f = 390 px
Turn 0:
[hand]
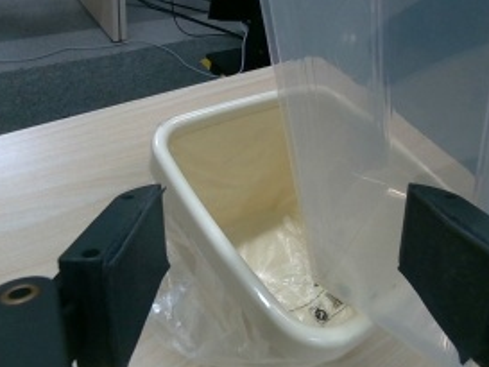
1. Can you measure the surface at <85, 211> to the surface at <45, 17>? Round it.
About 69 inches.
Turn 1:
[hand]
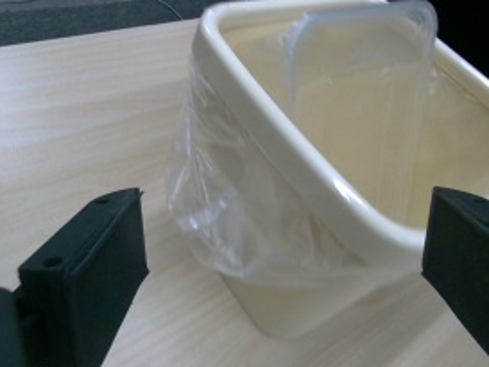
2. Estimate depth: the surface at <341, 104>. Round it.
About 9 inches.
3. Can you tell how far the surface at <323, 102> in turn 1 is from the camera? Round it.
About 9 inches.
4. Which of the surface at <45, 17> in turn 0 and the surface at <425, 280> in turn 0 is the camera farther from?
The surface at <45, 17> in turn 0.
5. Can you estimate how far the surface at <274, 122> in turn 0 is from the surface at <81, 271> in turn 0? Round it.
About 9 inches.
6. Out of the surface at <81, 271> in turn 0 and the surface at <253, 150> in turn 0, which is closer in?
The surface at <81, 271> in turn 0.
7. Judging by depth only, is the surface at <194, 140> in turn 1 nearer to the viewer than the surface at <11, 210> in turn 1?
Yes.
